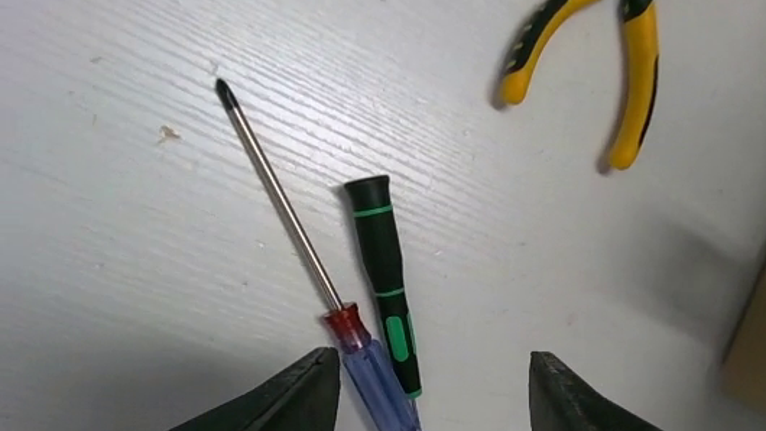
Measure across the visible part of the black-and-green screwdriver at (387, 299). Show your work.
Actual span ≈ 9.2 cm
Edge pixels: (366, 179), (404, 391)
Span in the image = sqrt((404 - 366)^2 + (391 - 179)^2) = 215 px
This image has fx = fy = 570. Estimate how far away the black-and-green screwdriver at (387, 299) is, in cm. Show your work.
Depth = focal length * actual span / span in the image = 570 * 9.2 / 215 = 24.4 cm
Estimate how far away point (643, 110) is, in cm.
27.6
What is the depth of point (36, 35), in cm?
18.9
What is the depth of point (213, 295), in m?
0.221
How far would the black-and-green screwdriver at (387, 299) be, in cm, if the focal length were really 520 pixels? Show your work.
Depth = focal length * actual span / span in the image = 520 * 9.2 / 215 = 22.3 cm
